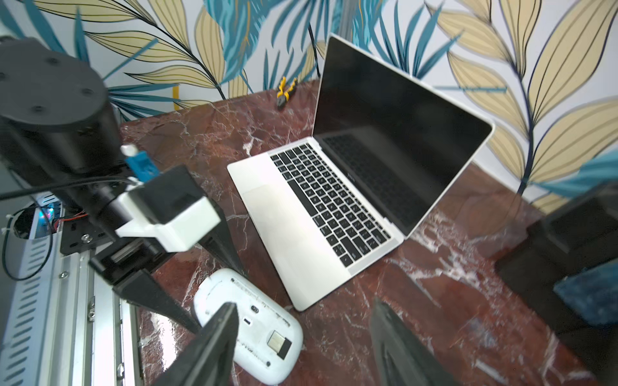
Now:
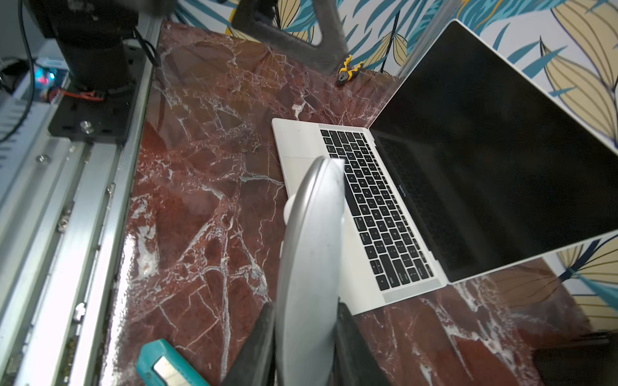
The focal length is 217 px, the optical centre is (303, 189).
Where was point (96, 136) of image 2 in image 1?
[95, 242]
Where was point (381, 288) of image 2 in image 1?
[346, 264]
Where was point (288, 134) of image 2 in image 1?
[243, 173]
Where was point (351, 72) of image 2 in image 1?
[288, 93]
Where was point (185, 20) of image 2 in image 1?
[140, 113]
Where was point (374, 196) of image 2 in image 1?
[327, 192]
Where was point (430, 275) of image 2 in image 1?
[387, 238]
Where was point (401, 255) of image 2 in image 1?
[359, 231]
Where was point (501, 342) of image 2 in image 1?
[464, 267]
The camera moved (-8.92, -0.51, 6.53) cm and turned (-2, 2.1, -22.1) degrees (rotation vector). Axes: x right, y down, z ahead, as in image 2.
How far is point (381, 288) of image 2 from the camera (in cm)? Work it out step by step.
Match in image 1: (346, 264)
Lens distortion: small, but non-square pixels can throw off triangulation
Depth by eye: about 27.8 cm
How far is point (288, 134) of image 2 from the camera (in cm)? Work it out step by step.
Match in image 1: (243, 173)
Lens distortion: small
Corrected for the turn = (243, 173) rotated by (2, -2.1, 22.1) degrees = (246, 142)
Disparity in x = 246 - 288 = -42 px
Pixels from centre = 246 - 303 = -57 px
Depth = (focal length * move right - pixels from centre * move ahead) / disparity = (217 * (-8.92) - (-57) * 6.53) / (-42) = (-1935.64 - (-372.21)) / (-42) = -1563.43 / (-42) = 37.2 cm
